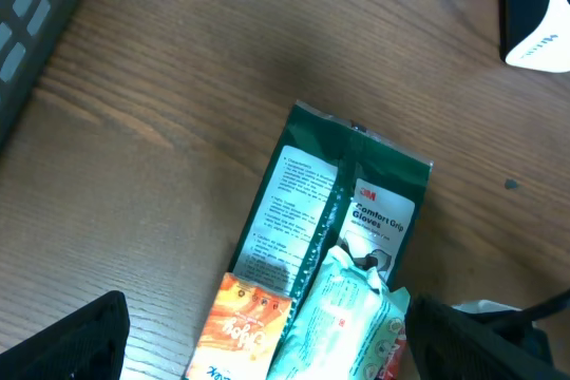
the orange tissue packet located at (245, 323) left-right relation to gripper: Left
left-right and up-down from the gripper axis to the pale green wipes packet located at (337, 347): 5.2 cm right, 13.7 cm down
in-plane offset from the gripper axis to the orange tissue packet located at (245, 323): 1.3 cm left, 11.2 cm down
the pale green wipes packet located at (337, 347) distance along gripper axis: 10.0 cm
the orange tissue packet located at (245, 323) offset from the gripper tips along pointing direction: 9.9 cm
